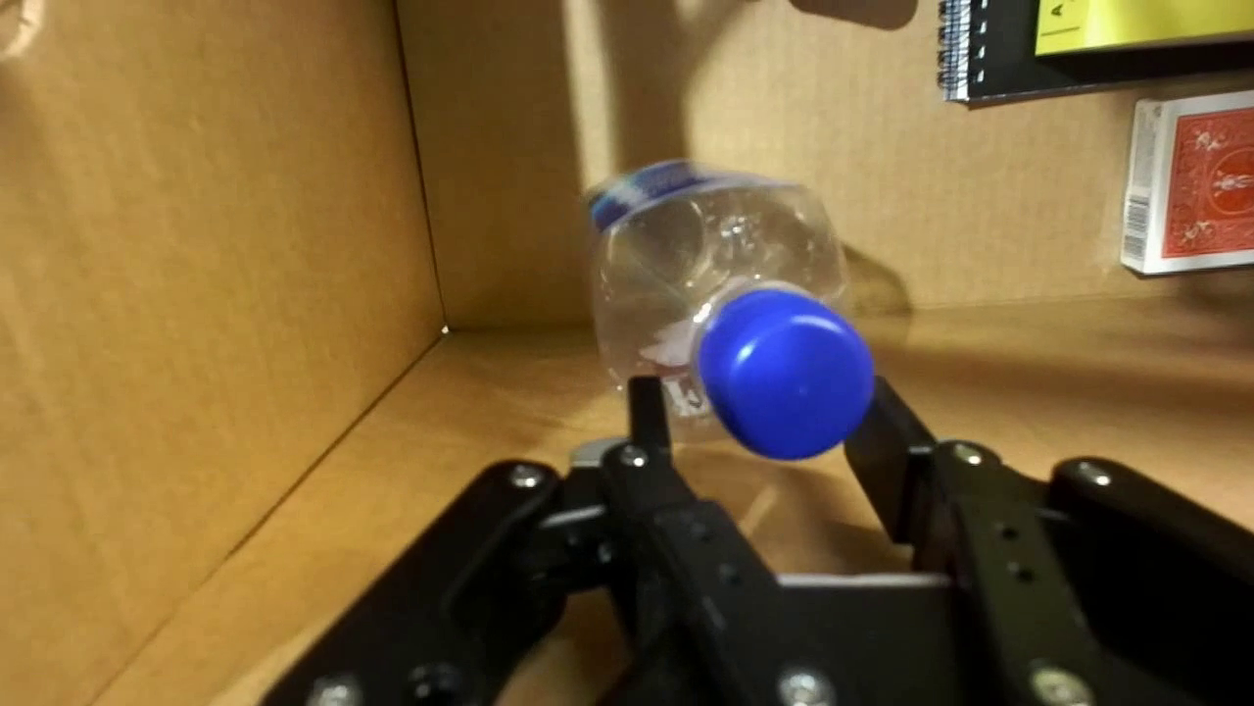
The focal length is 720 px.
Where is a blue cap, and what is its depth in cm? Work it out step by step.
Pixel: (789, 373)
Edges: (726, 430), (841, 316)
Apparent size = sqrt((841 - 726)**2 + (430 - 316)**2) = 162 px
Physical size ~ 3.1 cm
Depth = focal length * physical size / apparent size = 720 * 3.1 / 162 = 13.8 cm
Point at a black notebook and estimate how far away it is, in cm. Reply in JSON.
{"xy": [1010, 75], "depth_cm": 26.8}
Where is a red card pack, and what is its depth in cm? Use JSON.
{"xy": [1210, 185], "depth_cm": 27.3}
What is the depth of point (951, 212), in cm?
29.6
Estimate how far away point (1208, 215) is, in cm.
27.7
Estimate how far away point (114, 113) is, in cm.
13.2
